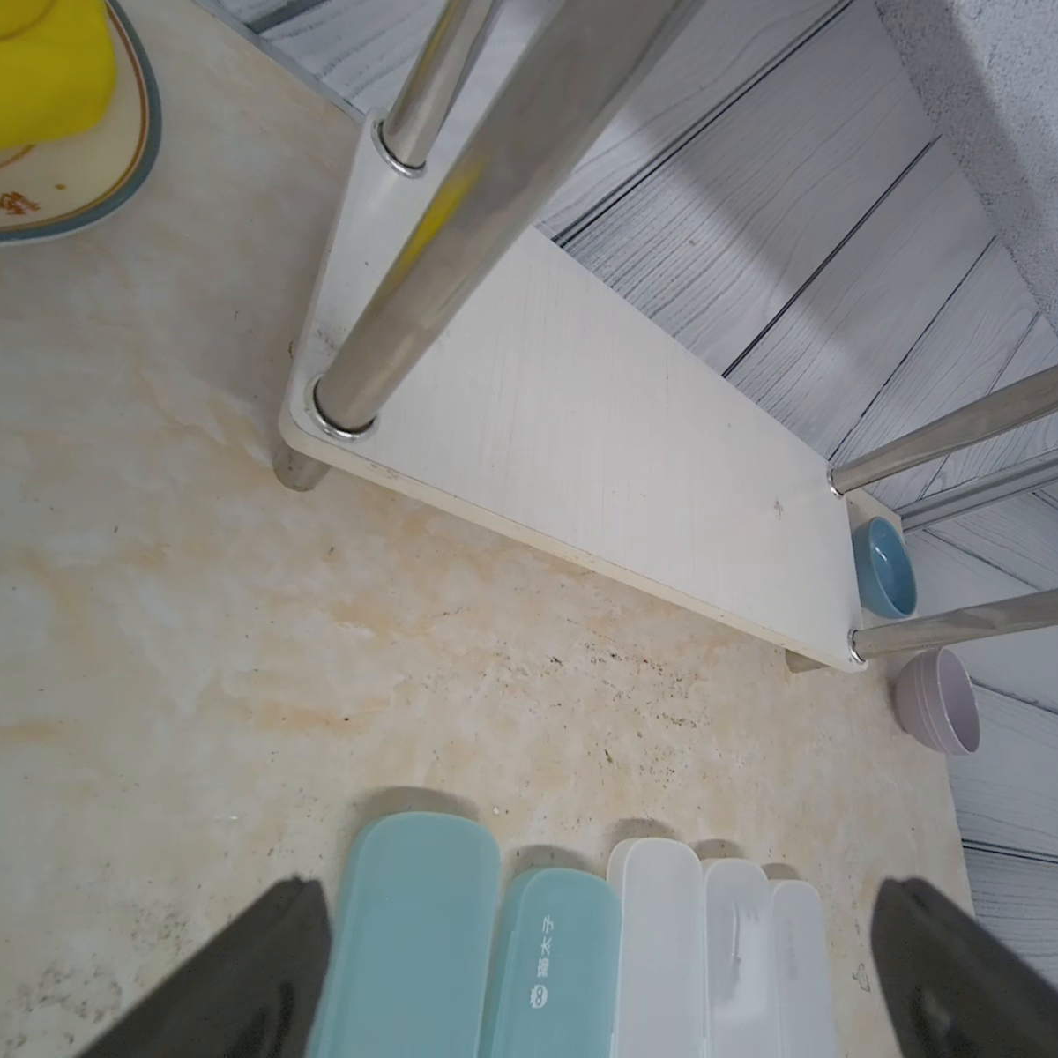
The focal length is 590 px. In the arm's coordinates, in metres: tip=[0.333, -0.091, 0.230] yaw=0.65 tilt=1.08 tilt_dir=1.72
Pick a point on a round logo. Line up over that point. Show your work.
Round logo: pixel (538, 995)
Spot straight below the gripper: (234, 866)
Gap right in the picture ≈ 0.145 m
Gap up in the picture ≈ -0.057 m
Picture right, in the arm's axes = (cos(yaw), sin(yaw)) = (cos(0.65), sin(0.65)) = (0.796, 0.605)
Picture up, in the arm's axes = (-sin(yaw), cos(yaw)) = (-0.605, 0.796)
Move = gap right × picture right + gap up × picture up = 0.145 × (0.796, 0.605) + (-0.057) × (-0.605, 0.796) = (0.150, 0.042) m
Goal = tip + move = (0.333, -0.091) + (0.150, 0.042) = (0.483, -0.049) m
Length of the move = √(0.150² + 0.042²) = 0.156 m
Already lined up (within 0.02 m)? 0.156 ≥ 0.02, so no
